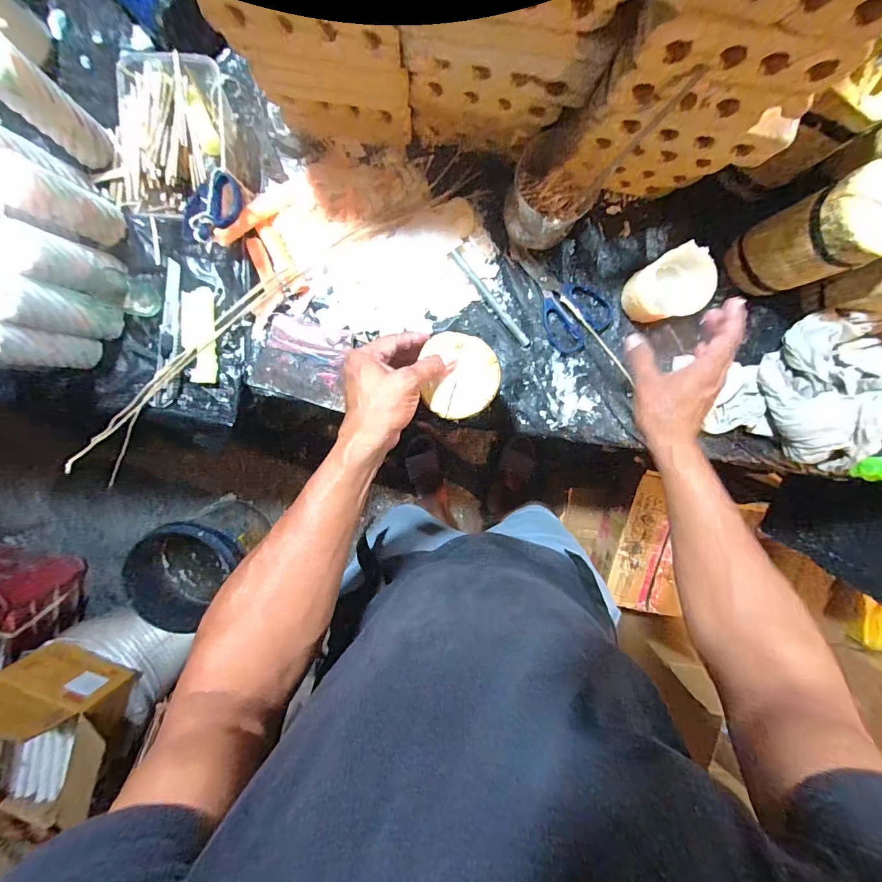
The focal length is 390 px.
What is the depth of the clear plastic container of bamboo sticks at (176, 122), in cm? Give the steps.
Edges: (172, 51), (172, 212)
Actual size: about 19.7 cm
Size in pixels = 212 - 51 = 161 px
Depth = focal length * actual size / size in pixels = 390 * 19.7 / 161 = 47.7 cm
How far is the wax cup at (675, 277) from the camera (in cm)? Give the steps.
Edges: (623, 311), (716, 265)
Actual size: about 13.1 cm
Size in pixels = sqrt((716 - 623)^2 + (311 - 265)^2) = 104 px
Depth = focal length * actual size / size in pixels = 390 * 13.1 / 104 = 49.1 cm
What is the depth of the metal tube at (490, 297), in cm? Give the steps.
Edges: (450, 251), (529, 347)
Actual size: about 16.7 cm
Size in pixels = sqrt((529 - 450)^2 + (347 - 251)^2) = 124 px
Depth = focal length * actual size / size in pixels = 390 * 16.7 / 124 = 52.5 cm
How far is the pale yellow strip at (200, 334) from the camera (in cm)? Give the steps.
Edges: (197, 287), (202, 384)
Actual size: about 13.2 cm
Size in pixels = sqrt((202 - 197)^2 + (384 - 287)^2) = 97 px
Depth = focal length * actual size / size in pixels = 390 * 13.2 / 97 = 53.1 cm
